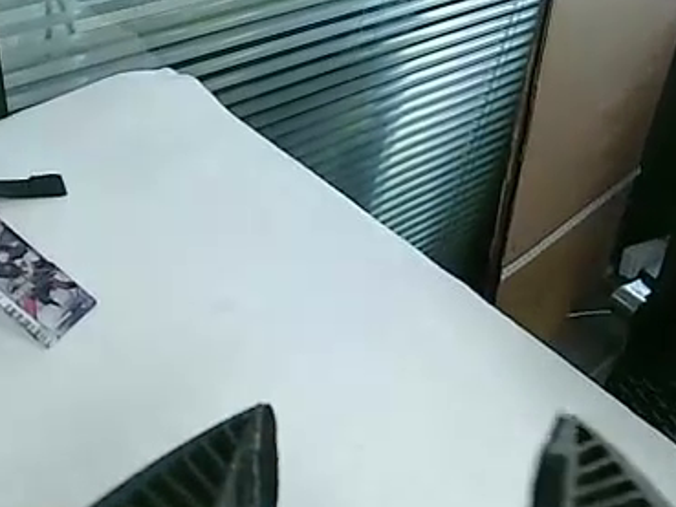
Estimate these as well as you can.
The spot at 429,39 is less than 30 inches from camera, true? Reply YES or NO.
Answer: NO
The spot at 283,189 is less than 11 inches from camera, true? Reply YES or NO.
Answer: NO
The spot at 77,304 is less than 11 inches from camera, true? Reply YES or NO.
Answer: NO
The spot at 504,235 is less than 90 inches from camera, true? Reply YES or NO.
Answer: YES
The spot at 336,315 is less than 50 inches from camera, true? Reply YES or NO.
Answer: YES
